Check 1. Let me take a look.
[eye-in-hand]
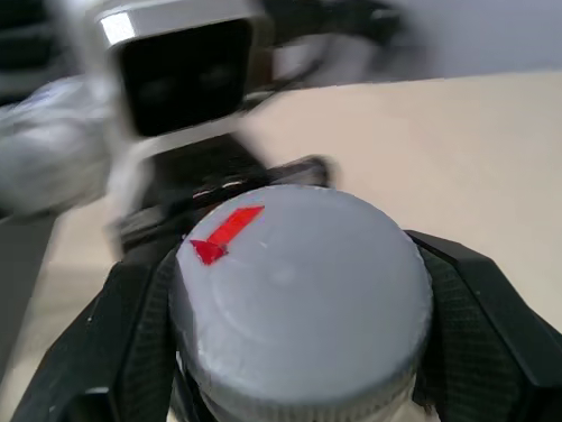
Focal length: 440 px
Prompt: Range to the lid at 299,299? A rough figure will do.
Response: Approximately 75 millimetres

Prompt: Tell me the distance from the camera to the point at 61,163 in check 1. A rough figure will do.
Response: Approximately 213 millimetres

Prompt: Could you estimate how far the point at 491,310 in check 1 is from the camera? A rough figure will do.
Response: Approximately 67 millimetres

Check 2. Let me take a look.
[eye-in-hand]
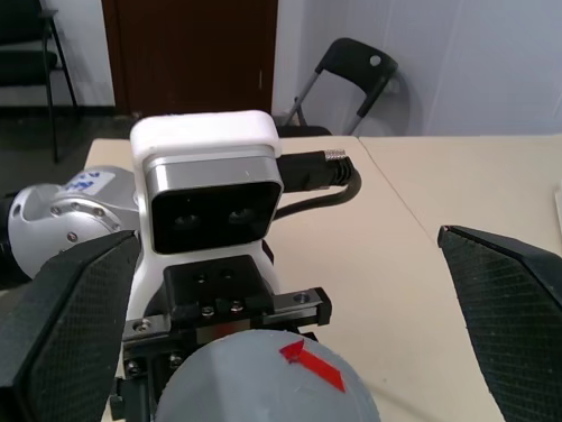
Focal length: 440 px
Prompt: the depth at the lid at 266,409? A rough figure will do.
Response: Approximately 90 millimetres

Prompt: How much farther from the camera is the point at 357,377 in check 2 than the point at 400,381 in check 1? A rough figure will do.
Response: 34 millimetres

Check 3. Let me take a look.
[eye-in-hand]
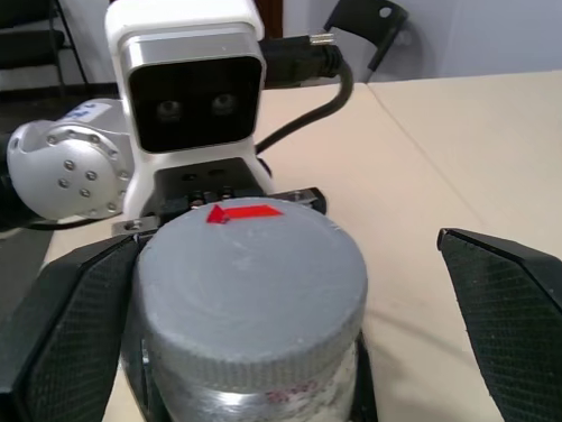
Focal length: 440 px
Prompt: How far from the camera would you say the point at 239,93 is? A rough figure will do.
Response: Approximately 140 millimetres

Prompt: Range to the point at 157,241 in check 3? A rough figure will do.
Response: Approximately 95 millimetres

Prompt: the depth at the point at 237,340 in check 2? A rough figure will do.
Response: Approximately 107 millimetres

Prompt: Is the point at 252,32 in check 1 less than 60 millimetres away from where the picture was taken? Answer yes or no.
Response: No

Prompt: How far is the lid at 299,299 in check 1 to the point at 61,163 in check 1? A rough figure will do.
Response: Approximately 181 millimetres

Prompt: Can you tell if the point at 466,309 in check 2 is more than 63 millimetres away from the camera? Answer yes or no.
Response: Yes

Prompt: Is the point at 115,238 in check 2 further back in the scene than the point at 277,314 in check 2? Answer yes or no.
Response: No

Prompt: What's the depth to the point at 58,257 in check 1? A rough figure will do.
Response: Approximately 359 millimetres

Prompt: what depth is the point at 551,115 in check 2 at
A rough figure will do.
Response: Approximately 833 millimetres

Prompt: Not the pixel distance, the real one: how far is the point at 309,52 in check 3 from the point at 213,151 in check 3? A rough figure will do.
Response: Approximately 50 millimetres

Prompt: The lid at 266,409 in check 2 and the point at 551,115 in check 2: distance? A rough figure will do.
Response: Approximately 918 millimetres

